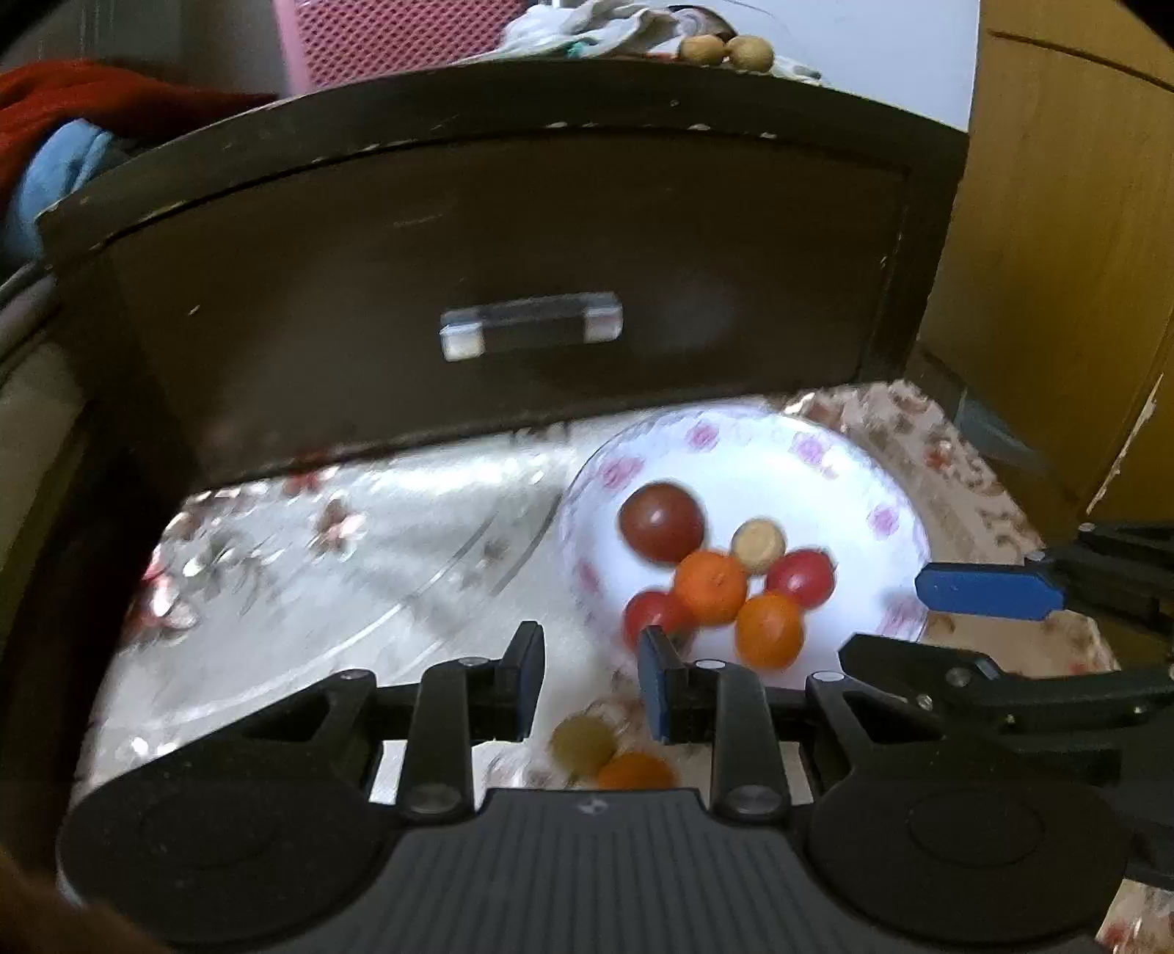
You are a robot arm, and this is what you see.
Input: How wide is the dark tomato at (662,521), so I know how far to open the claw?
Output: Approximately 3.6 cm.
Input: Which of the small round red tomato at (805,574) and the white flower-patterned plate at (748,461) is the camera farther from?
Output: The white flower-patterned plate.
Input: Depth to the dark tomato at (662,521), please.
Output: Approximately 23.6 cm.
